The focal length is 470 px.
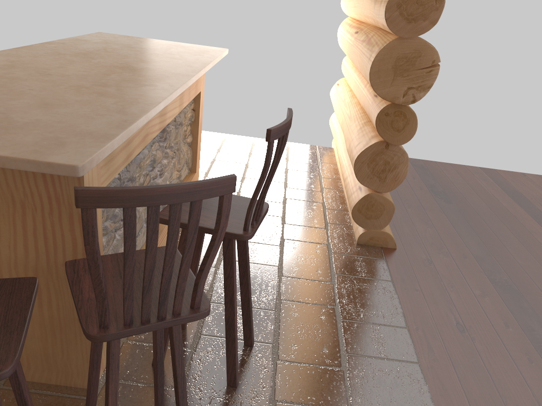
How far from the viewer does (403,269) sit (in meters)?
3.53

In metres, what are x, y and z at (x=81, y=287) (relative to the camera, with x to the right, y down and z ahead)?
(-0.60, 0.27, 1.49)

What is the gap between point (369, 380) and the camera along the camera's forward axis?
8.03 ft

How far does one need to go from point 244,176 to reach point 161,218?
2912 mm

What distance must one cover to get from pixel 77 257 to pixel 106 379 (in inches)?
22.7

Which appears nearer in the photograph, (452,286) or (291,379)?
(291,379)

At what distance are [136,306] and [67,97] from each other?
3.60 feet

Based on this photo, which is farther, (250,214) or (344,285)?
(344,285)

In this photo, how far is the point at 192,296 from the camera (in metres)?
1.45

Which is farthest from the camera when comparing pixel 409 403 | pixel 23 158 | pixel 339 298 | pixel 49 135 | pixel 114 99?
pixel 339 298

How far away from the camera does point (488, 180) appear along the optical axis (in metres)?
5.76

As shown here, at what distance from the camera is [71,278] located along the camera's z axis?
1.53 metres

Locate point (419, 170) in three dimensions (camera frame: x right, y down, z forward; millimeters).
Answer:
(1825, -400, 5771)

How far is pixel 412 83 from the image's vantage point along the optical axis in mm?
3193

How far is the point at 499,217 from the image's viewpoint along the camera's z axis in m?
4.69

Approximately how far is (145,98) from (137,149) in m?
0.30

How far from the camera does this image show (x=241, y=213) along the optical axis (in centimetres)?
212

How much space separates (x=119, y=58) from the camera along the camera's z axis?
3112mm

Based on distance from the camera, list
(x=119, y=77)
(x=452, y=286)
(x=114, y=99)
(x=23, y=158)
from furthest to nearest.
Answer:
(x=452, y=286) > (x=119, y=77) > (x=114, y=99) > (x=23, y=158)

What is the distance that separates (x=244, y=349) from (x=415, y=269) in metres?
1.62

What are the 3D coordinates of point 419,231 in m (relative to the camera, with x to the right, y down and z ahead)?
(1.32, 0.26, 4.17)

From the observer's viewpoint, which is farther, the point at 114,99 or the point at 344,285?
the point at 344,285

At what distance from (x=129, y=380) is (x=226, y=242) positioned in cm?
86
